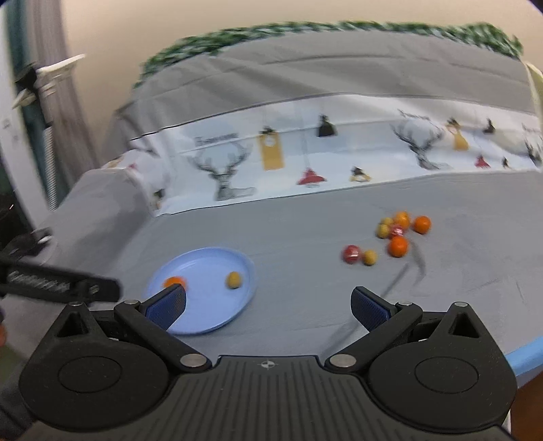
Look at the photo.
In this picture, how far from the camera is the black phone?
There isn't a black phone in this view.
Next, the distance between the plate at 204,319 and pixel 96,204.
My estimate is 0.38 m.
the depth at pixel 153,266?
I'd estimate 0.51 m.
